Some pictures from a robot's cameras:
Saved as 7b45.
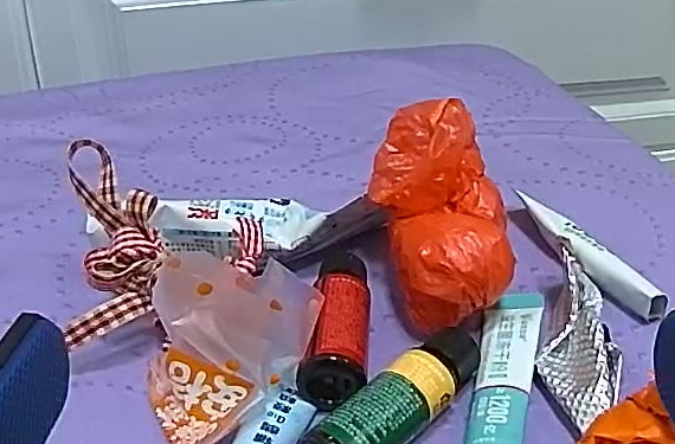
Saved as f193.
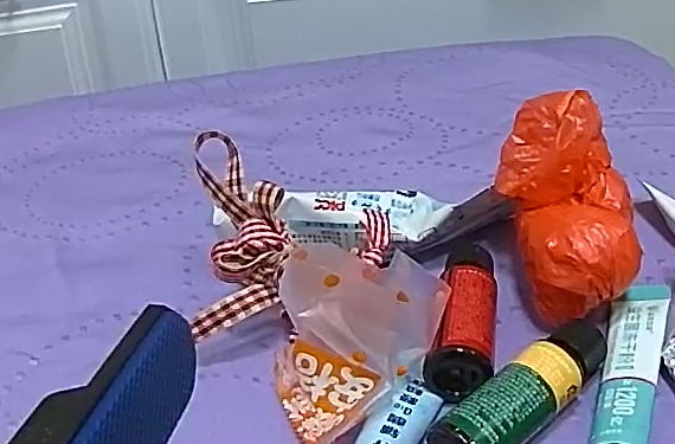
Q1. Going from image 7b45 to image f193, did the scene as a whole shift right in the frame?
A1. yes

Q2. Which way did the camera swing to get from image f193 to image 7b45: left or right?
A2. right

